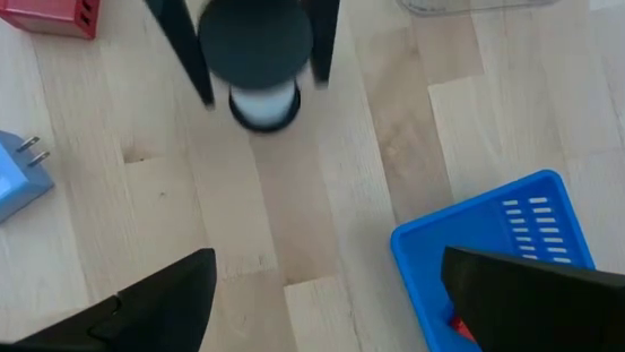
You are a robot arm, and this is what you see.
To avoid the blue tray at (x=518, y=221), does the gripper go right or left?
Left.
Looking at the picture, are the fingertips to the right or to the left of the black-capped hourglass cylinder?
Right.
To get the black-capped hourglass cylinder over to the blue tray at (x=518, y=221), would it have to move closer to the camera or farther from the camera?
Farther.
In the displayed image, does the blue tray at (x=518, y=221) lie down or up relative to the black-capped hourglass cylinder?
Down.
